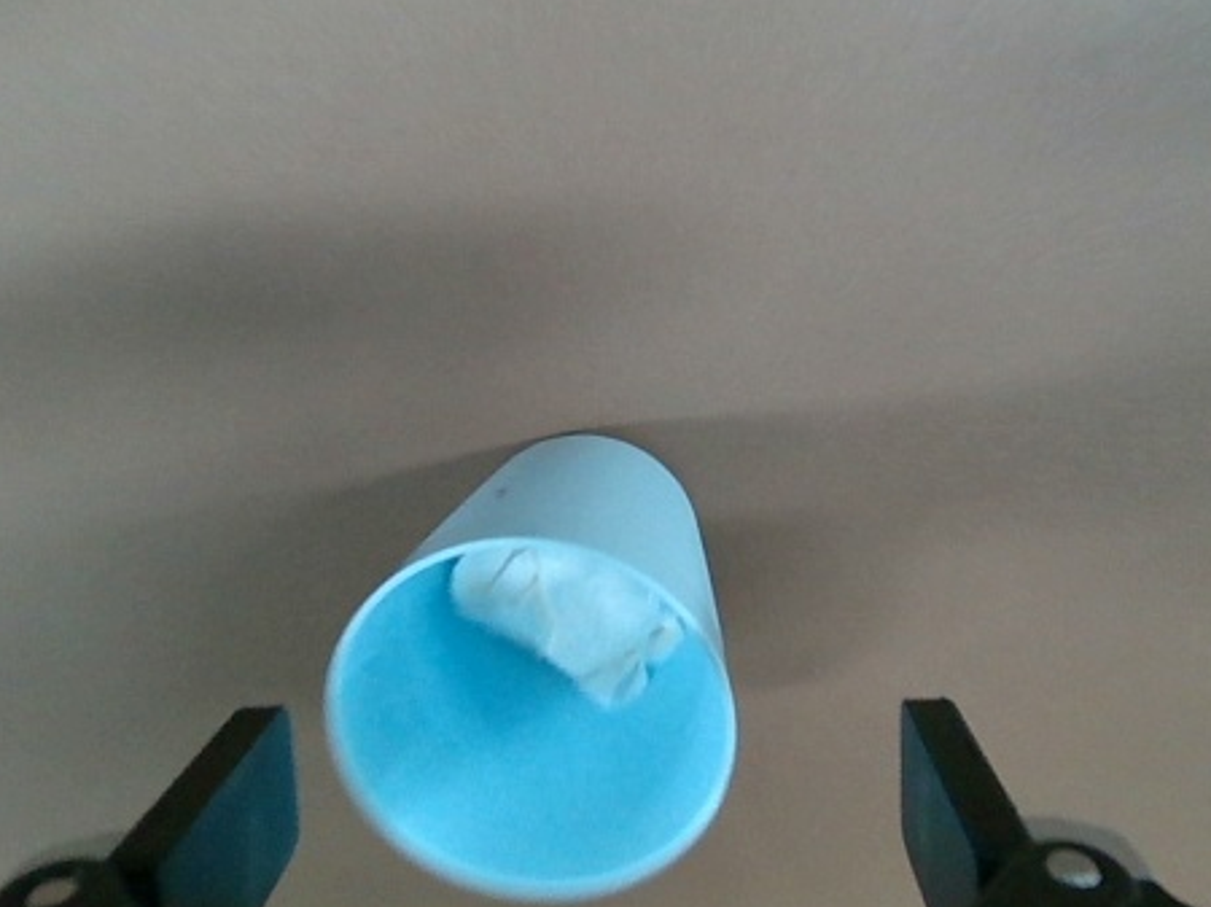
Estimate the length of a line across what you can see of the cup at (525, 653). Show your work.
Physical span ≈ 7.4 cm
Edges: (419, 547), (702, 830)
Span in the image = √((702 - 419)² + (830 - 547)²) = 400 px
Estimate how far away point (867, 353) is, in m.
0.255
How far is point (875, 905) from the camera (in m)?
0.297
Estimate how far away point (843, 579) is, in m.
0.271
